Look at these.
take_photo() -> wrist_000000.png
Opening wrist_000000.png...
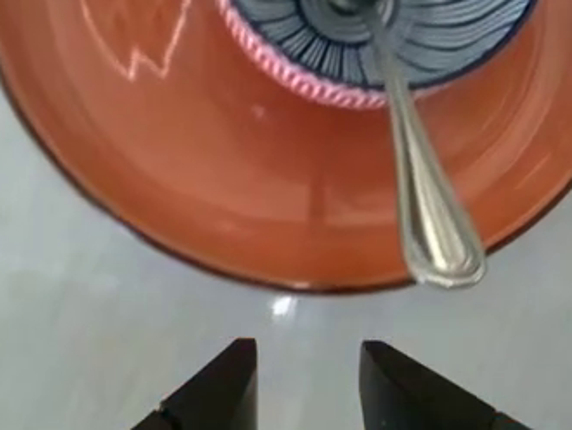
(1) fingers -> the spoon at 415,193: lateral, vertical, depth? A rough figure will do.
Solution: right 0.03 meters, up 0.02 meters, forward 0.05 meters
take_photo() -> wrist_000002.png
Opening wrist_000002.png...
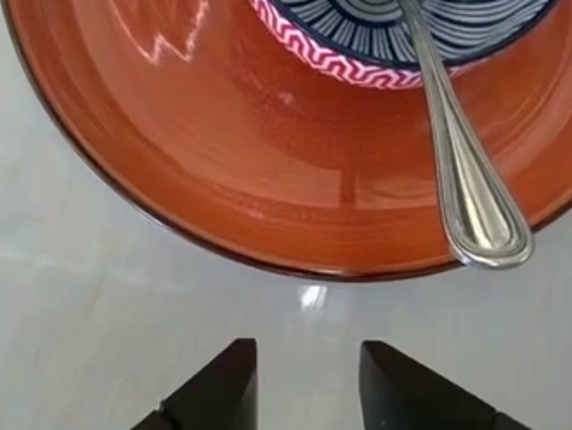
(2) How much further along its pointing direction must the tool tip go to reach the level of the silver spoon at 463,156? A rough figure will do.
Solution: approximately 0.05 meters
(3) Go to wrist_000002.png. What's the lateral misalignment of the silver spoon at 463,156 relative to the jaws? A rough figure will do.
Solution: right 0.04 meters
